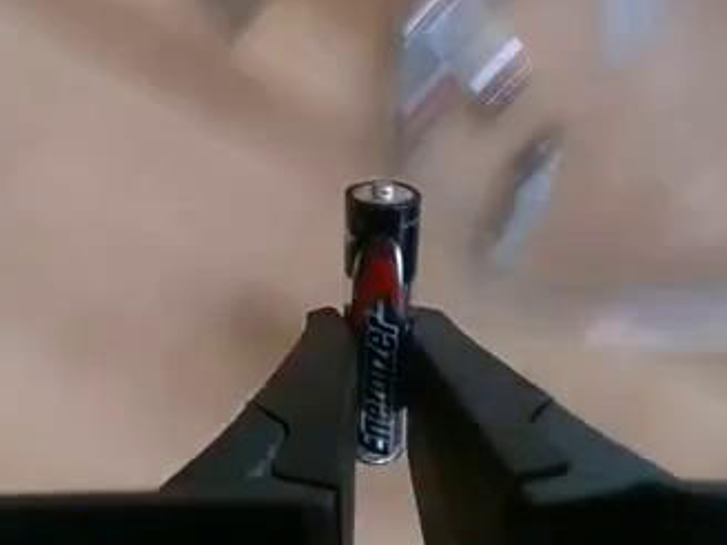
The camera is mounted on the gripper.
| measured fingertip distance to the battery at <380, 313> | 0.016 metres |
